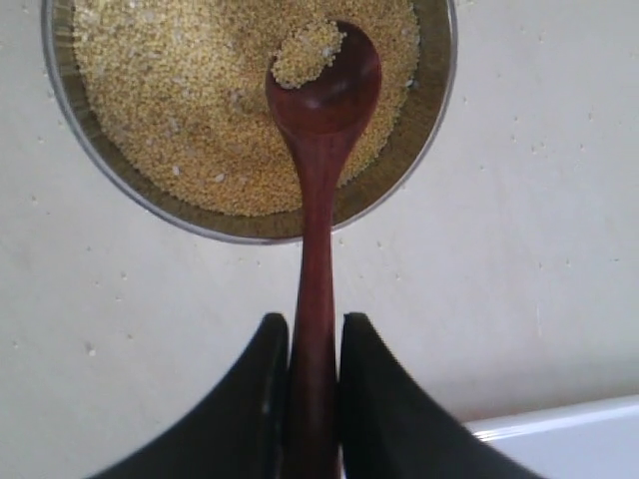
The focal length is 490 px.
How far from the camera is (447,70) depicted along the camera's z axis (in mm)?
184

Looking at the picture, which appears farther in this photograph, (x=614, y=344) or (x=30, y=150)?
(x=614, y=344)

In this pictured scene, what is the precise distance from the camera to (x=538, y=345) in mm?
299

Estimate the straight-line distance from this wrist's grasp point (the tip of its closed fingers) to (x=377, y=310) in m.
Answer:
0.152

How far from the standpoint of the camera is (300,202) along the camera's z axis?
201 millimetres

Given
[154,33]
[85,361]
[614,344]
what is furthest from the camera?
[614,344]

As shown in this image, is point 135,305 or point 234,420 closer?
point 234,420

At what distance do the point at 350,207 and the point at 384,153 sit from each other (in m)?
0.030

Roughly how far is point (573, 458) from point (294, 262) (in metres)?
0.232

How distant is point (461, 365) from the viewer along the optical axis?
0.942 ft

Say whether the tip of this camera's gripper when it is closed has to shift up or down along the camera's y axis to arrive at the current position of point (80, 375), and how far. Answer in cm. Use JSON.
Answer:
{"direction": "down", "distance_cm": 4.2}

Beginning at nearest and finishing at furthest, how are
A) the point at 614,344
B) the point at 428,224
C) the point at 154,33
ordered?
the point at 154,33
the point at 428,224
the point at 614,344

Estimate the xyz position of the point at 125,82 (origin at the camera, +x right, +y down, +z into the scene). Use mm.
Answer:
(-67, -47, 172)

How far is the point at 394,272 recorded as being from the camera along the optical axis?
26.6 cm

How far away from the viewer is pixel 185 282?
0.780ft

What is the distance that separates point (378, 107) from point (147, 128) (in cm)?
9.0

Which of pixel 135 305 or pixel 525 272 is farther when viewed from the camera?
pixel 525 272

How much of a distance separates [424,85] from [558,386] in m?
0.221

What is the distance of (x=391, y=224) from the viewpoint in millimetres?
260

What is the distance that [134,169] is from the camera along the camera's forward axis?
0.576 feet

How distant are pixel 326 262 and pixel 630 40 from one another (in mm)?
269

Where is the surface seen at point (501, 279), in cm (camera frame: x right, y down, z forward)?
(10.6, 3.5, 28.4)

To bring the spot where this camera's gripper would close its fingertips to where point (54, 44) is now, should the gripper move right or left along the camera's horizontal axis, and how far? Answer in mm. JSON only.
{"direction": "left", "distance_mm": 79}

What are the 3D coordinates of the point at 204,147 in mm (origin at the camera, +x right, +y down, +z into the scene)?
(-43, -27, 188)

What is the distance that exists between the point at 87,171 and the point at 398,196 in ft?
0.492

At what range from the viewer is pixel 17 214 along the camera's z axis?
0.702 feet

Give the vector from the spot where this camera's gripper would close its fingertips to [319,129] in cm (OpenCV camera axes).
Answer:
(0.1, -5.7, 2.0)
